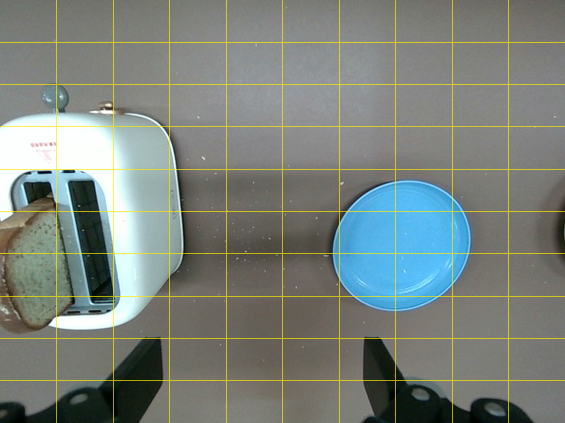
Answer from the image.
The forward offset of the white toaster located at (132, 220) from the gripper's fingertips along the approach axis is 17.4 cm.
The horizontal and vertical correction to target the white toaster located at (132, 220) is 14.0 cm left and 4.2 cm up.
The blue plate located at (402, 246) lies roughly 38.9 cm from the fingertips.
